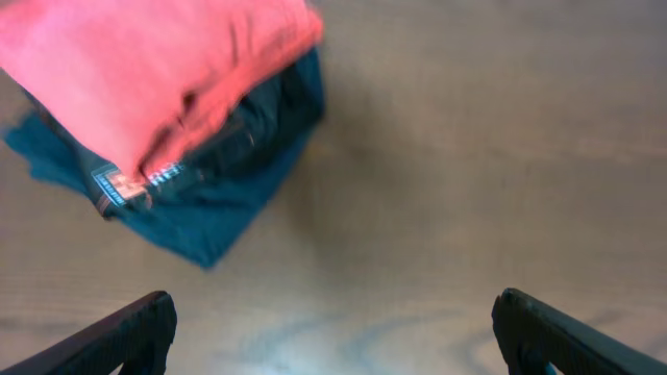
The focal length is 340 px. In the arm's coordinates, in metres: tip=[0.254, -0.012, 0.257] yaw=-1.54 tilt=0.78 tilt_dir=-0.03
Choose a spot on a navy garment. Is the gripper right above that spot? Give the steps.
Navy garment: pixel (214, 213)
Going straight down, the gripper lands at: (319, 302)
Gap right in the image ≈ -0.102 m
Gap up in the image ≈ 0.080 m
Image right, in the arm's axes = (cos(yaw), sin(yaw)) = (cos(-1.54), sin(-1.54)) = (0.031, -1.000)
Image up, in the arm's axes = (-sin(yaw), cos(yaw)) = (1.000, 0.031)
Move = gap right × image right + gap up × image up = -0.102 × (0.031, -1.000) + 0.080 × (1.000, 0.031) = (0.077, 0.104) m
Target = tip + move = (0.254, -0.012) + (0.077, 0.104) = (0.331, 0.092) m
Length of the move = √(0.077² + 0.104²) = 0.129 m
Lined up (within 0.02 m)? 0.129 ≥ 0.02, so no
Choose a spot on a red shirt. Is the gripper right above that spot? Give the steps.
Red shirt: pixel (137, 72)
Going straight down, the gripper lands at: (319, 302)
Gap right in the image ≈ -0.138 m
Gap up in the image ≈ 0.158 m
Image right, in the arm's axes = (cos(yaw), sin(yaw)) = (cos(-1.54), sin(-1.54)) = (0.031, -1.000)
Image up, in the arm's axes = (-sin(yaw), cos(yaw)) = (1.000, 0.031)
Move = gap right × image right + gap up × image up = -0.138 × (0.031, -1.000) + 0.158 × (1.000, 0.031) = (0.154, 0.143) m
Target = tip + move = (0.254, -0.012) + (0.154, 0.143) = (0.408, 0.131) m
Length of the move = √(0.154² + 0.143²) = 0.210 m
Lined up (within 0.02 m)? 0.210 ≥ 0.02, so no
